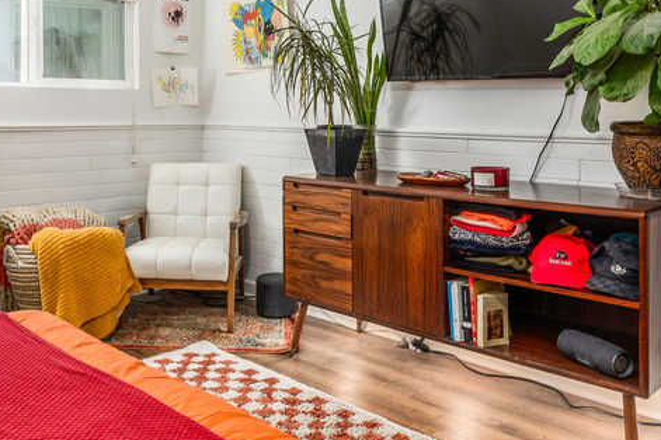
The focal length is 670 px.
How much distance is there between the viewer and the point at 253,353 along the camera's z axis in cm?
342

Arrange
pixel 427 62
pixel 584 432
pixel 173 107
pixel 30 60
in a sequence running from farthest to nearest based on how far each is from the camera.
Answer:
pixel 173 107 → pixel 30 60 → pixel 427 62 → pixel 584 432

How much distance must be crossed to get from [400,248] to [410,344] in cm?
85

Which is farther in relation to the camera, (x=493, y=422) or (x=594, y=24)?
(x=493, y=422)

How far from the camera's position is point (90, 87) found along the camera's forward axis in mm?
4142

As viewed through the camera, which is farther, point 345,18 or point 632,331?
point 345,18

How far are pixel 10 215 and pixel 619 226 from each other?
3.00 meters

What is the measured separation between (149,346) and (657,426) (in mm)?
2251

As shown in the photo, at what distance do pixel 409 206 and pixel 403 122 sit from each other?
2.83 feet

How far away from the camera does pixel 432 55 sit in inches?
128

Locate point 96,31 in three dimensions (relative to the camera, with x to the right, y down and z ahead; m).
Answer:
(-1.56, -1.25, 4.18)

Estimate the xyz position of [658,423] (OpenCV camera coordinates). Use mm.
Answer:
(1227, 753, 2836)

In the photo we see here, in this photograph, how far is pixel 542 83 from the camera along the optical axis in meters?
3.03

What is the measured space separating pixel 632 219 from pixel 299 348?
169cm

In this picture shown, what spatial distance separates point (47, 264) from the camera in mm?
3122

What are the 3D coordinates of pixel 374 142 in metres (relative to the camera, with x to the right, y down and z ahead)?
(0.21, -0.41, 3.48)

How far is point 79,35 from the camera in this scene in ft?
13.5

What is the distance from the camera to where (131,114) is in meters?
4.34

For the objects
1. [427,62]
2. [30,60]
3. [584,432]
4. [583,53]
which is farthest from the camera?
[30,60]

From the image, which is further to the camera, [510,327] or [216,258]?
[216,258]

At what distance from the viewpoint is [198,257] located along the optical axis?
3698 millimetres

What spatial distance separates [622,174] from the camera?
2.53 m

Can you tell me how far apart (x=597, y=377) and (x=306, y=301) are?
136cm
